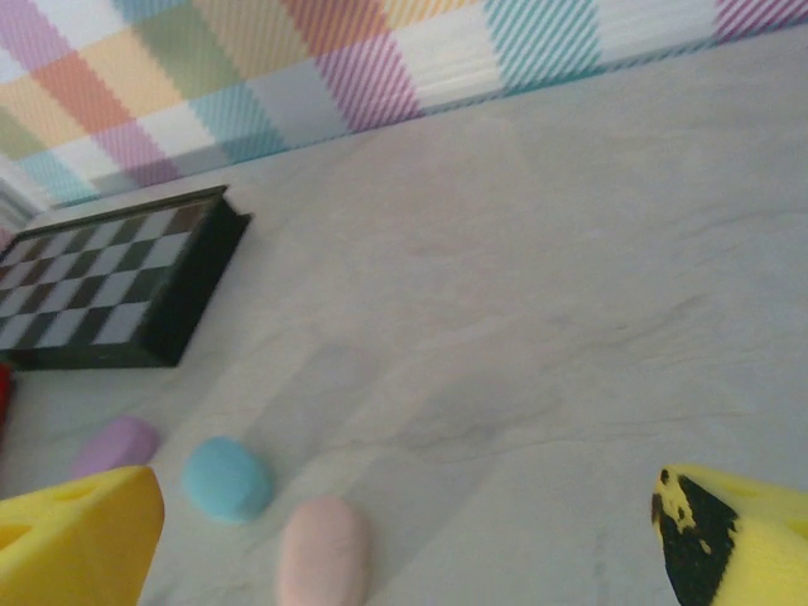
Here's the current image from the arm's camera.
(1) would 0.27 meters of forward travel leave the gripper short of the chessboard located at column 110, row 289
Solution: Yes
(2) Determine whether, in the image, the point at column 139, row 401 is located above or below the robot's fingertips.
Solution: In the image, the point at column 139, row 401 is above the robot's fingertips.
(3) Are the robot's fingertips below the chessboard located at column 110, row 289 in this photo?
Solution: Yes.
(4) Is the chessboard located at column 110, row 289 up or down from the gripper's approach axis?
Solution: The gripper should go down.
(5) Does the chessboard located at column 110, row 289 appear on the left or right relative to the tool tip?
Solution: Pretty sure it's left.
